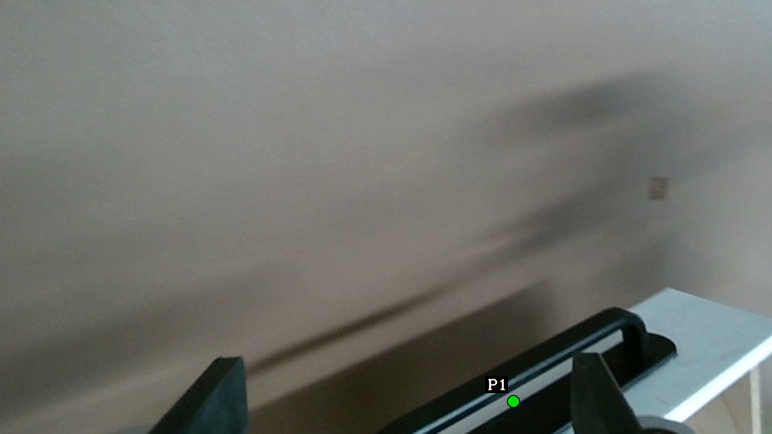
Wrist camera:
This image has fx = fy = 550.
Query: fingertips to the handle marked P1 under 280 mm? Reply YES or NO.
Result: YES
